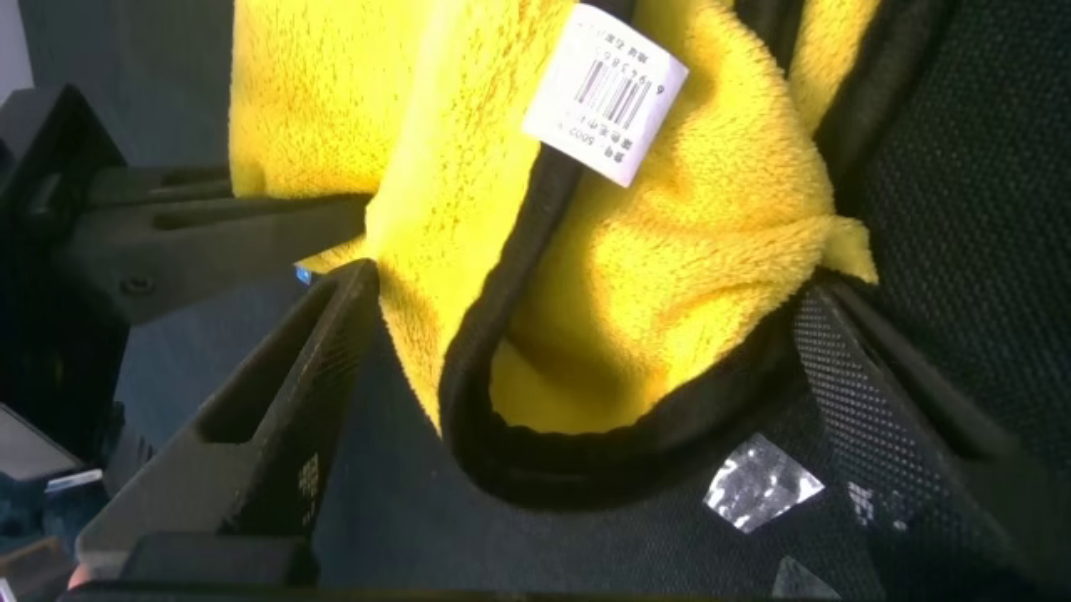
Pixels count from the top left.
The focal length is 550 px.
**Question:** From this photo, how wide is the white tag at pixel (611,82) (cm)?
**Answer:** 2.2

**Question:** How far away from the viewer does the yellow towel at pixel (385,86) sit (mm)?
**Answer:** 129

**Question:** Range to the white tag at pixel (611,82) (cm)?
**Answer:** 9.4

